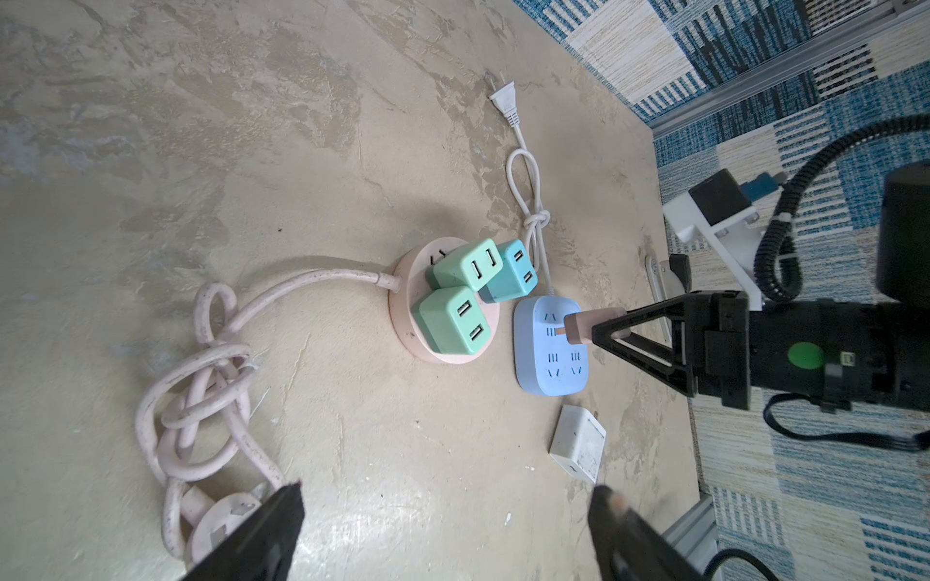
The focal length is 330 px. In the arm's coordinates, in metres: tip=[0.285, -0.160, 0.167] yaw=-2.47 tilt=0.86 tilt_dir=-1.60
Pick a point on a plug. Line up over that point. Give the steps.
Plug: at (579, 327)
Where the gripper would land: (301, 393)
Gap right in the image ≈ 0.216 m
Gap up in the image ≈ 0.042 m
Image right, in the arm's axes = (cos(yaw), sin(yaw)) = (cos(-2.47), sin(-2.47)) = (-0.783, -0.622)
Image up, in the arm's axes = (-sin(yaw), cos(yaw)) = (0.622, -0.783)
Move = gap right × image right + gap up × image up = 0.216 × (-0.783, -0.622) + 0.042 × (0.622, -0.783) = (-0.143, -0.167) m
New position = tip + move = (0.285, -0.160) + (-0.143, -0.167) = (0.142, -0.327) m
Length of the move = √((-0.143)² + (-0.167)²) = 0.220 m
Lined up before the move (within 0.02 m)? 0.220 ≥ 0.02, so no
